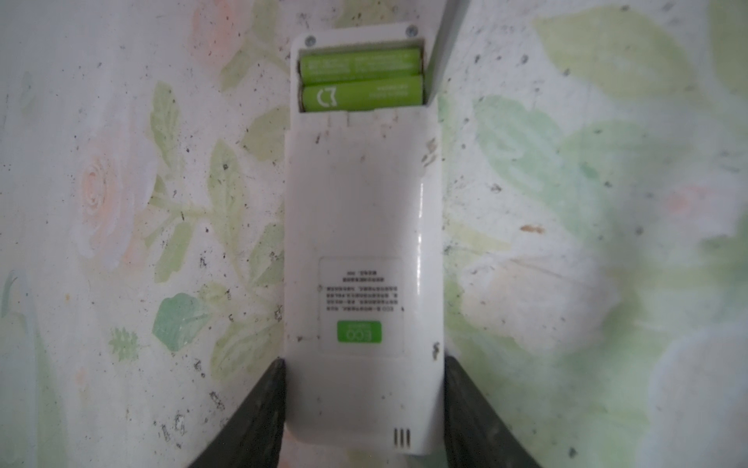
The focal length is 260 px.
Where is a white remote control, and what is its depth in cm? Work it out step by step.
Position in the image: (361, 242)
Endpoints: (285, 218), (441, 227)
Apparent size = √((441 - 285)² + (227 - 218)²) = 156 px
Physical size ≈ 5.3 cm
Distance = focal length · physical size / apparent size = 260 · 5.3 / 156 = 8.8 cm
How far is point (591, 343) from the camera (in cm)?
8.1
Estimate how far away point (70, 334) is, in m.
0.208
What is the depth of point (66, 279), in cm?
21.3
